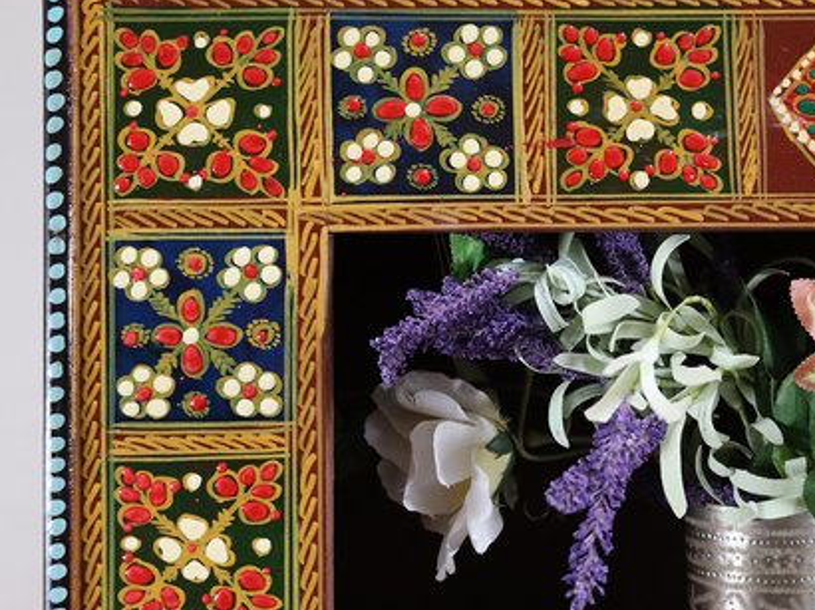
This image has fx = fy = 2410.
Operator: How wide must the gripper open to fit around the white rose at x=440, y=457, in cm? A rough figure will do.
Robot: My estimate is 7 centimetres.
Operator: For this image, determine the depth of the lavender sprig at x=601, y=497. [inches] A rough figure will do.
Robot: I'd estimate 47 inches.
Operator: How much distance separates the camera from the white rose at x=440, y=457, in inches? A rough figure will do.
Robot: Roughly 50 inches.
